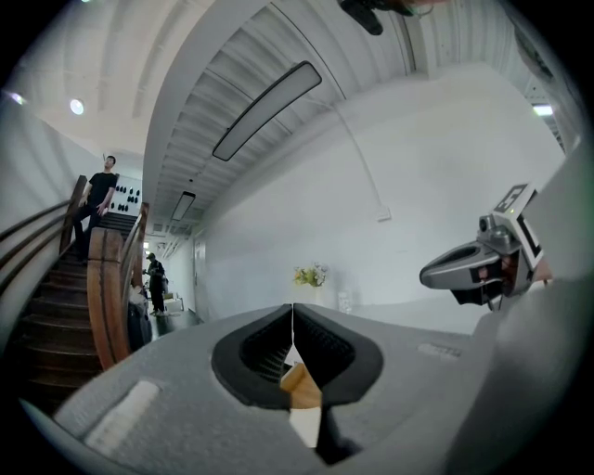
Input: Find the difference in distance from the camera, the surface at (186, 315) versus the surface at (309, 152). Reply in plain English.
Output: That's about 1.55 m.
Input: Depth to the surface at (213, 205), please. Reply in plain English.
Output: Depth: 2.68 m.
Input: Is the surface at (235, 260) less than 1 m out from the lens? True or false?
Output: false
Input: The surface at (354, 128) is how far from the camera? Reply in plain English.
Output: It's roughly 1.01 m from the lens.
